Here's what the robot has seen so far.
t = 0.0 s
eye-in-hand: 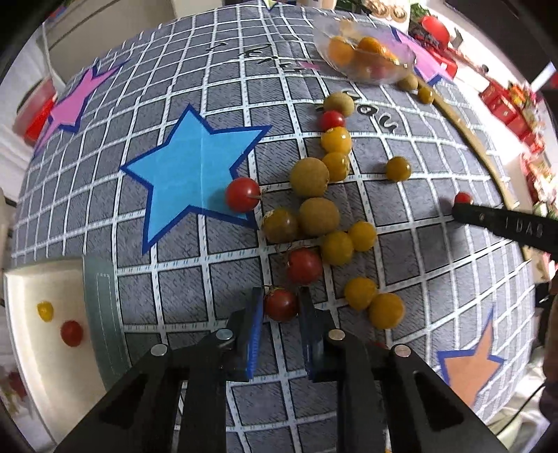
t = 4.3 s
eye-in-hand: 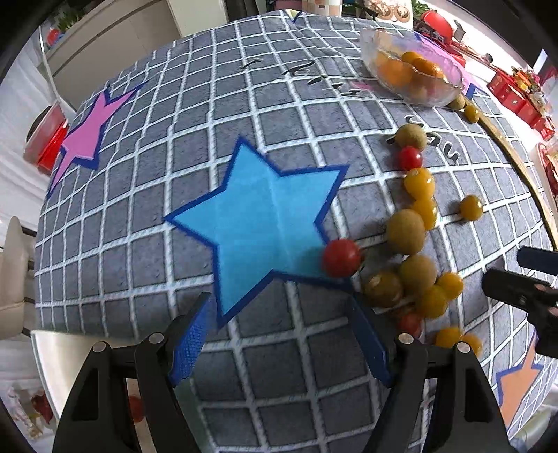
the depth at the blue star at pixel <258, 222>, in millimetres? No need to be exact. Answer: 135 mm.
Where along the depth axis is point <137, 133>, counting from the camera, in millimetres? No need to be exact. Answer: 171 mm.
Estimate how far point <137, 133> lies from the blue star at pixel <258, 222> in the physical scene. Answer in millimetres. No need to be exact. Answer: 173 mm.
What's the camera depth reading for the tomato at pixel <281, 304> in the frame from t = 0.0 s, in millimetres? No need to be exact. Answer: 112 mm.
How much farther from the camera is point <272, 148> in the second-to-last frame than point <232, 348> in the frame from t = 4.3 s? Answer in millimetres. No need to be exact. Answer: 38 mm.
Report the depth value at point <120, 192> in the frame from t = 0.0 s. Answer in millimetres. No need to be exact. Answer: 140 mm.
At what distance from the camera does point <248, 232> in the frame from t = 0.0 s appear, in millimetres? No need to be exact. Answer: 139 mm.
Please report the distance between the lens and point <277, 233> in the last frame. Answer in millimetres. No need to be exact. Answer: 132 mm.
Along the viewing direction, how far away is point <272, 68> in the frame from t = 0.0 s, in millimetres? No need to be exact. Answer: 175 mm.
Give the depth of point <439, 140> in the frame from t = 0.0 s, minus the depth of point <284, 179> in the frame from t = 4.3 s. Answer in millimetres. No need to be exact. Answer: 28 mm.
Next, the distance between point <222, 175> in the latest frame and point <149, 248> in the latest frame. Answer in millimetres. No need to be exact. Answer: 76 mm.
